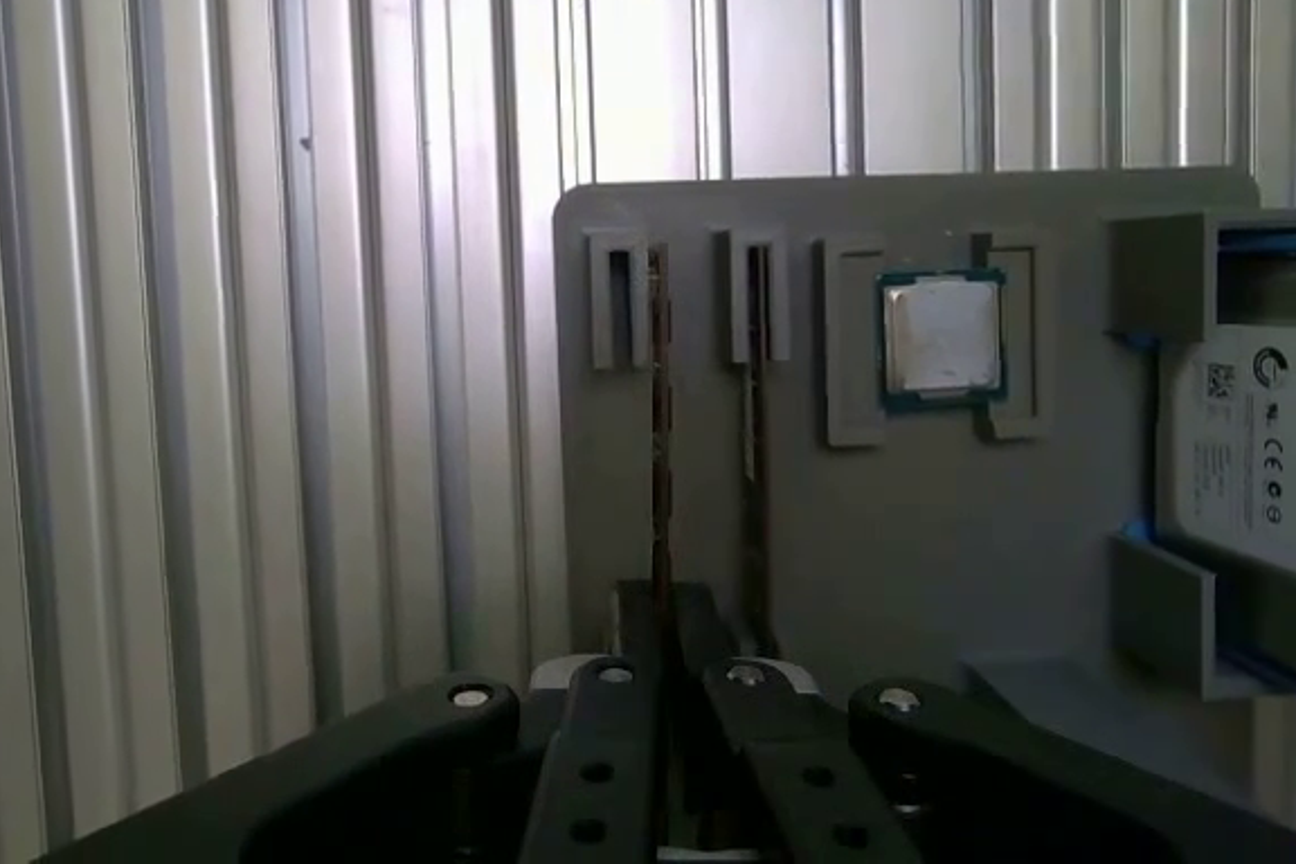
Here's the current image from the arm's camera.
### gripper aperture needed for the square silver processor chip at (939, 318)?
Around 3.2cm, I'd say.

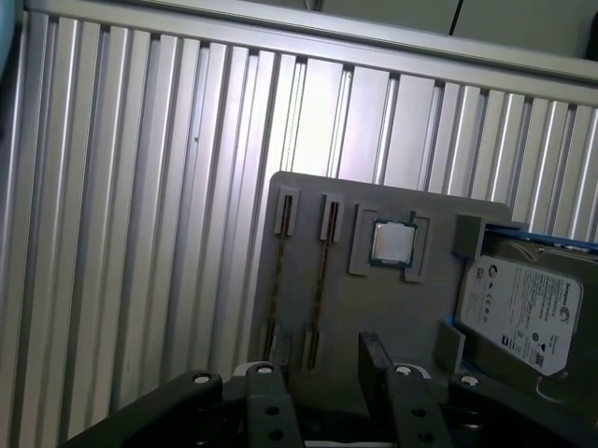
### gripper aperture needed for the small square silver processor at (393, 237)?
Around 3.2cm, I'd say.

